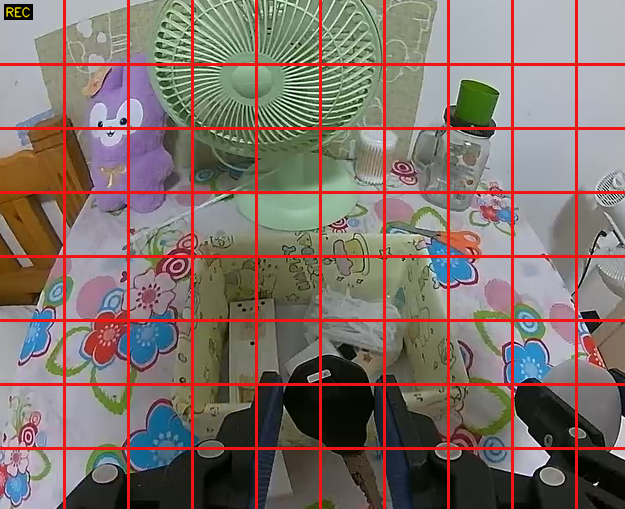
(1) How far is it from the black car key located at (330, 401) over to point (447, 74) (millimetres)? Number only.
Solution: 544
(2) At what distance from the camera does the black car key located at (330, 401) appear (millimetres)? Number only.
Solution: 116
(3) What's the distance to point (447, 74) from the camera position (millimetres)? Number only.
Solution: 485
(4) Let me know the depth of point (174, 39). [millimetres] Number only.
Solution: 250
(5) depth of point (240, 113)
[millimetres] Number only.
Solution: 303
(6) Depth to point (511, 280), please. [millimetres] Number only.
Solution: 405
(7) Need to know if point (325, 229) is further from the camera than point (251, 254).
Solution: Yes
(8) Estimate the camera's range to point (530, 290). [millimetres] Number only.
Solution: 395
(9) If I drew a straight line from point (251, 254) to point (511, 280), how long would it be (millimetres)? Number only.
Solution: 325
